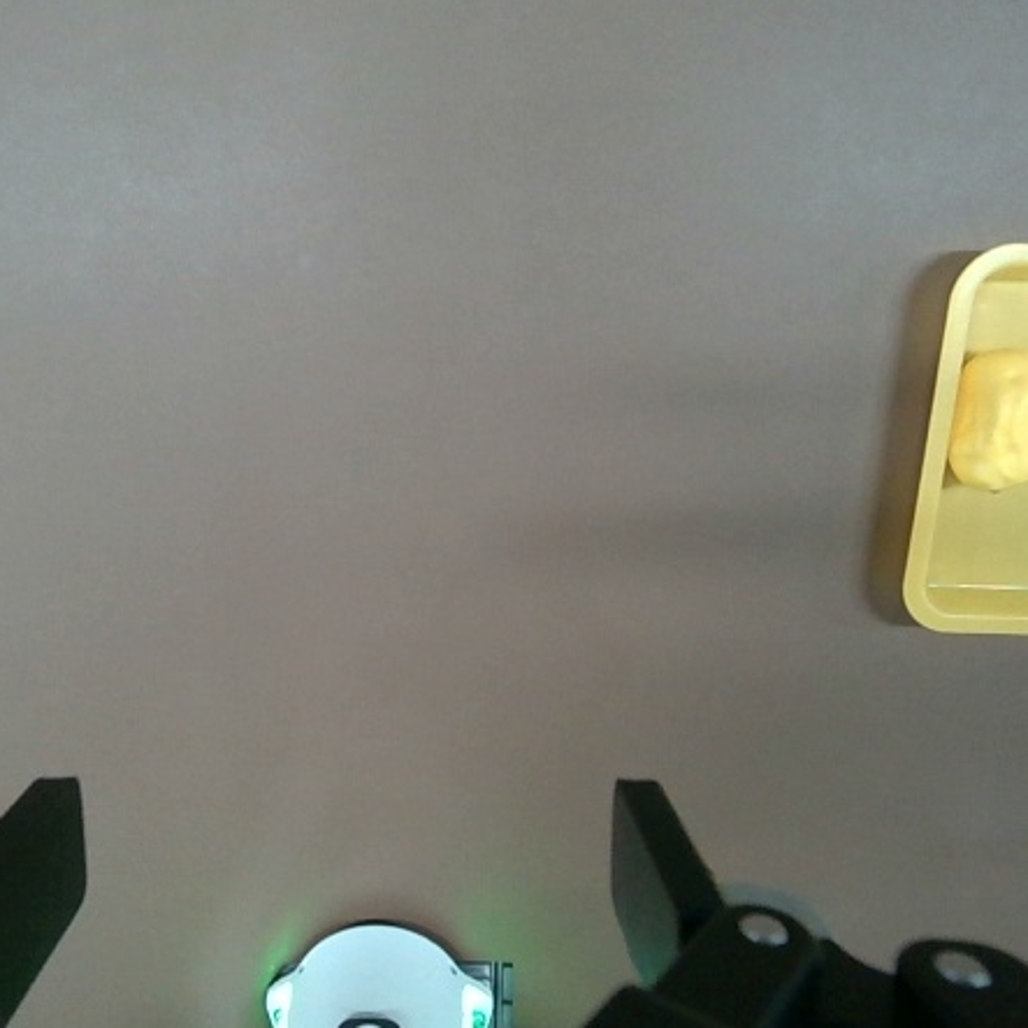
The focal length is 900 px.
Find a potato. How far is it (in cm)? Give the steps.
Position in the image: (1008, 418)
Opposite edges: (997, 490), (1019, 350)
Size in pixels = √((1019 − 997)² + (490 − 350)²) = 142 px
Physical size ≈ 9.2 cm
Depth = focal length × physical size ÷ size in pixels = 900 × 9.2 ÷ 142 = 58.3 cm
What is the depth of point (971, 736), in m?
0.665
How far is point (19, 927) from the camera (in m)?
0.126
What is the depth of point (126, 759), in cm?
71.0
